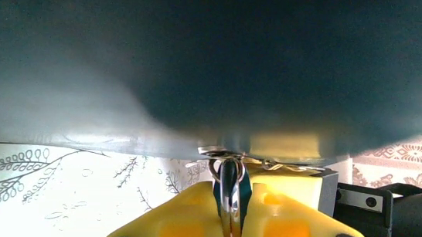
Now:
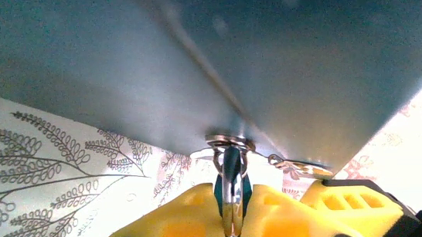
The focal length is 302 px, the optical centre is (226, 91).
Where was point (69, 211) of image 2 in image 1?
[14, 175]
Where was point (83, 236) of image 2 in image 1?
[29, 203]
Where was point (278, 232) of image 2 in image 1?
moved
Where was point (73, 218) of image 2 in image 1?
[19, 182]
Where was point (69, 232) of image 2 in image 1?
[13, 196]
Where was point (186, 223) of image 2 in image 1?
moved
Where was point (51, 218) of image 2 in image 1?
out of view
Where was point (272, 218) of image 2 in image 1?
moved
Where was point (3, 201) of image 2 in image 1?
out of view
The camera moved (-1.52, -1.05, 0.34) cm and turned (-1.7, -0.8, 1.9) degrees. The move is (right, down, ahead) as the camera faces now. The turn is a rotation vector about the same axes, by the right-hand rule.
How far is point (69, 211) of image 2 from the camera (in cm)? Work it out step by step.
In image 1: (14, 175)
Lens distortion: small
With the camera's turn undone = (14, 175) rotated by (1.7, 0.8, -1.9) degrees = (25, 171)
Disparity in x = 25 - 69 = -44 px
Pixels from centre = 25 - 226 = -201 px
Depth = (focal length × move right - pixels from centre × move ahead) / disparity = (302 × (-1.52) - (-201) × 0.34) / (-44) = (-459.04 - (-68.34)) / (-44) = -390.7 / (-44) = 8.9 cm
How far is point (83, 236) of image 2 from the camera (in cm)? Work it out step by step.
In image 1: (29, 203)
Lens distortion: small
With the camera's turn undone = (29, 203) rotated by (1.7, 0.8, -1.9) degrees = (41, 198)
Disparity in x = 41 - 83 = -42 px
Pixels from centre = 41 - 226 = -185 px
Depth = (focal length × move right - pixels from centre × move ahead) / disparity = (302 × (-1.52) - (-185) × 0.34) / (-42) = (-459.04 - (-62.9)) / (-42) = -396.14 / (-42) = 9.4 cm
